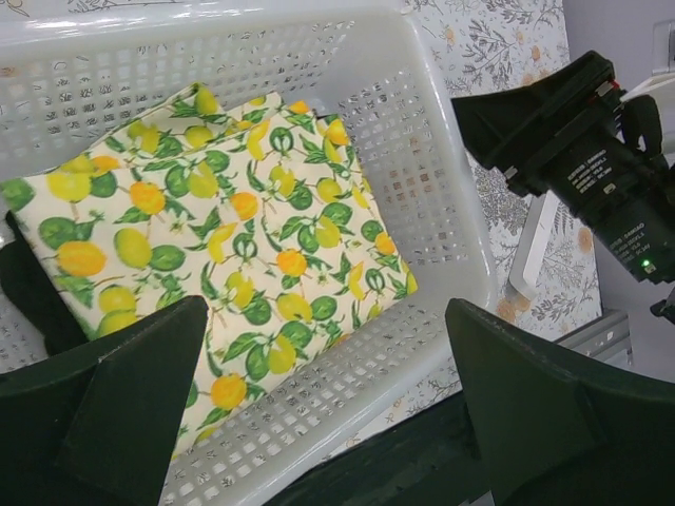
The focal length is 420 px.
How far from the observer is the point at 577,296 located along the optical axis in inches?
23.66

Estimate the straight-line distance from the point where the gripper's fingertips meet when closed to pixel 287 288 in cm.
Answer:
14.5

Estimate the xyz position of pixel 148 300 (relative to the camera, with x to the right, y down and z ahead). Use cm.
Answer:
(-11.2, 2.7, 25.5)

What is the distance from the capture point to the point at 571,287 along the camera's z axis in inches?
23.35

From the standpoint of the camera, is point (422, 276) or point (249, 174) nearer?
point (249, 174)

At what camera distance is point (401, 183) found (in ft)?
1.199

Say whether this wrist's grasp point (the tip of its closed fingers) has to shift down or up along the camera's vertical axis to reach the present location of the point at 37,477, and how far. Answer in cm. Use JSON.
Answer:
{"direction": "down", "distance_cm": 1.8}

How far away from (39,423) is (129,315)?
0.199 metres

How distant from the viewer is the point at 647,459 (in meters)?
0.058

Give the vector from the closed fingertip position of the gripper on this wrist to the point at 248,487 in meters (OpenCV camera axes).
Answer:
(-0.043, 0.107, 0.073)

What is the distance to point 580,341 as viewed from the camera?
0.602 metres

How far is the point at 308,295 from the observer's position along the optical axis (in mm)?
297

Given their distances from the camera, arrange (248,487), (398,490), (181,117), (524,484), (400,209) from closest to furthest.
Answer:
(524,484), (248,487), (181,117), (400,209), (398,490)

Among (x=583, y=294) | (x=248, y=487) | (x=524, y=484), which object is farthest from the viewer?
(x=583, y=294)

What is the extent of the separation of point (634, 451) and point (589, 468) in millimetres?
13

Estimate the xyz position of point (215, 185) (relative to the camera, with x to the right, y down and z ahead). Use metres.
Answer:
(-0.077, -0.049, 0.282)

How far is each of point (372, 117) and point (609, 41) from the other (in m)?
0.490

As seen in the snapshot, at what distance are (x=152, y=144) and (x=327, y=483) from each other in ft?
1.057

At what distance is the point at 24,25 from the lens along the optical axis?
0.184m

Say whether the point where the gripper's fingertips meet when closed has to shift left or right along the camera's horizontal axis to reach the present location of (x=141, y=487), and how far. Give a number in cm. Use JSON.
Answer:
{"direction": "left", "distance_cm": 4.5}

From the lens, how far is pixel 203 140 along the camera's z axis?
0.298 metres

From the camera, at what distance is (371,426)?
0.404 m

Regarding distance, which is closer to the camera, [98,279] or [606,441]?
[606,441]

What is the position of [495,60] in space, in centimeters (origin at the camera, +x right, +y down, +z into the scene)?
(20.9, -24.7, 51.6)

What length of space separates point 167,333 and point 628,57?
0.741 m

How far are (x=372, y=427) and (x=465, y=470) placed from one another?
153 millimetres

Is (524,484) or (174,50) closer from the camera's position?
(524,484)
